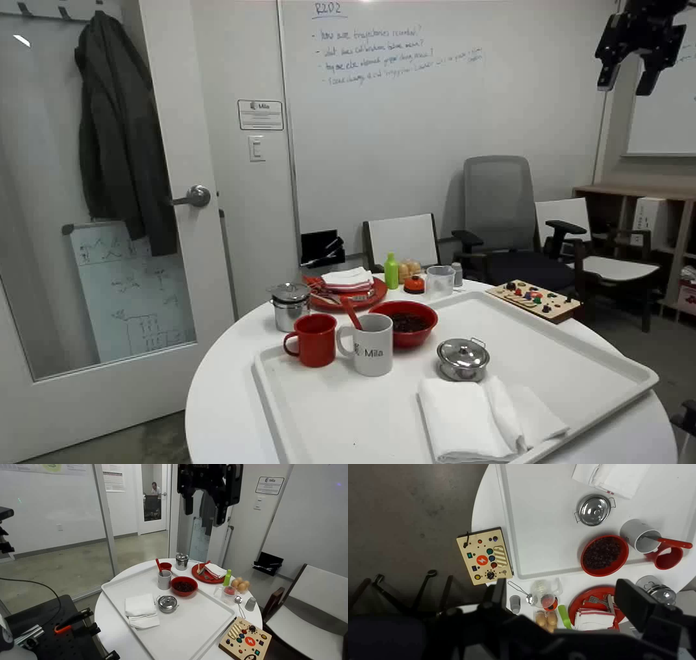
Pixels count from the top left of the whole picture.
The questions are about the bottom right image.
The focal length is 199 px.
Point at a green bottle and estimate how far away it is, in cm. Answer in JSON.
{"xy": [564, 615], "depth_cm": 81.6}
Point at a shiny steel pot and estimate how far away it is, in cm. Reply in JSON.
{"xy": [594, 510], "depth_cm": 61.8}
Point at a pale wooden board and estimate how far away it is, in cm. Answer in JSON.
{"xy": [475, 553], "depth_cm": 70.8}
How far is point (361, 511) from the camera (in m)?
1.424
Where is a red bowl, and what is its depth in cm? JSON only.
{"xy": [621, 560], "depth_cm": 69.9}
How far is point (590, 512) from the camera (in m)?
0.620
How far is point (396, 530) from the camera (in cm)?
151.0
